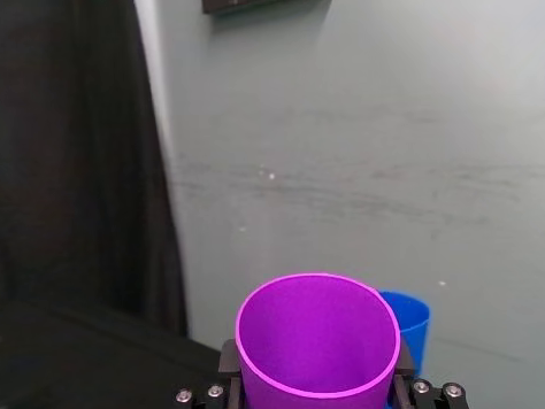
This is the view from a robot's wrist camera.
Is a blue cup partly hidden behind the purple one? Yes, a blue cup is partly hidden behind the purple one.
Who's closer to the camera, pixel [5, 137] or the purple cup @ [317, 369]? Pretty sure it's the purple cup @ [317, 369].
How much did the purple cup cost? Can't tell from the photo.
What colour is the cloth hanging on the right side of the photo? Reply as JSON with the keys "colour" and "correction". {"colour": "black", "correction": "The cloth hangs on the left side of the photo, not the right."}
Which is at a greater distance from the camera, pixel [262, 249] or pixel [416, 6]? Pixel [262, 249].
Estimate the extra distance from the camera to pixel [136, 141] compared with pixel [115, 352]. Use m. Something like 0.352 m.
